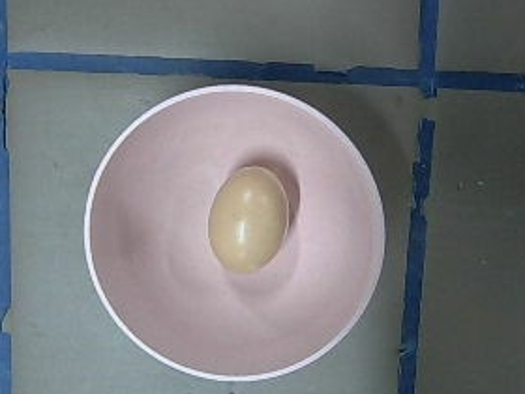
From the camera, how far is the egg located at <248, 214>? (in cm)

Around 46.0 cm

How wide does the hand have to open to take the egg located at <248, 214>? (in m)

Around 0.042 m

